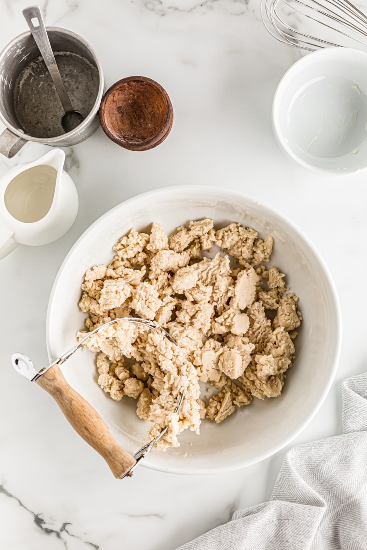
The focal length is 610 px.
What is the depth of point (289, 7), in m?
0.59
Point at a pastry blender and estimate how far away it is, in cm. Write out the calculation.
Position in the image: (84, 409)
Endpoints: (21, 354), (137, 464)
Span in pixels = sqrt((137 - 21)^2 + (464 - 354)^2) = 160 px
Real span: about 12.6 cm
Depth = focal length * real span / span in pixels = 610 * 12.6 / 160 = 48.0 cm
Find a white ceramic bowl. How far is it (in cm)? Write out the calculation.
Position in the image: (251, 418)
Endpoints: (99, 218), (302, 427)
Span in pixels = sqrt((302 - 99)^2 + (427 - 218)^2) = 291 px
Real span: about 25.9 cm
Depth = focal length * real span / span in pixels = 610 * 25.9 / 291 = 54.3 cm
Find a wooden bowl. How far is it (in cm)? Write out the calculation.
Position in the image: (136, 113)
Endpoints: (114, 83), (158, 145)
Span in pixels = sqrt((158 - 114)^2 + (145 - 83)^2) = 76 px
Real span: about 7.0 cm
Depth = focal length * real span / span in pixels = 610 * 7.0 / 76 = 56.2 cm
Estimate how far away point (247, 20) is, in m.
0.59
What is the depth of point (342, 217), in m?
0.60
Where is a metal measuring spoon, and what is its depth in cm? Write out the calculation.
Position in the image: (52, 66)
Endpoints: (30, 6), (75, 127)
Span in pixels = sqrt((75 - 30)^2 + (127 - 6)^2) = 129 px
Real span: about 11.0 cm
Depth = focal length * real span / span in pixels = 610 * 11.0 / 129 = 52.0 cm
